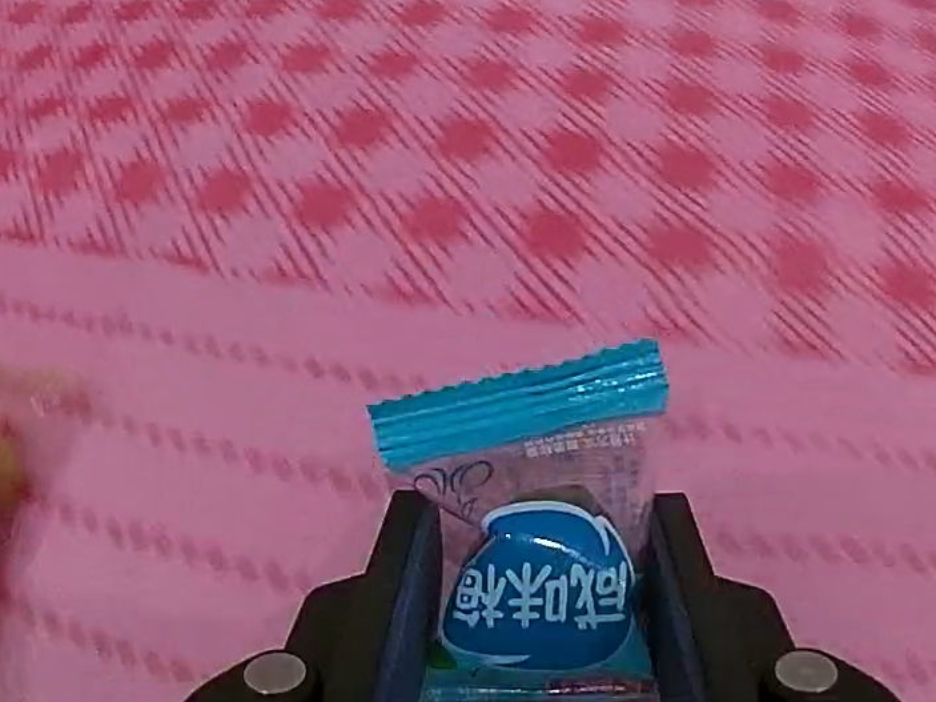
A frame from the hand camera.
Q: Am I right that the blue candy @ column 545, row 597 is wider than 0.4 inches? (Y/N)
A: Y
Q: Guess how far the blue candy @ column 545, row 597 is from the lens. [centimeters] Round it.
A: Its depth is about 10 centimeters.
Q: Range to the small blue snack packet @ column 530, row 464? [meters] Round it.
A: It's about 0.11 meters away.
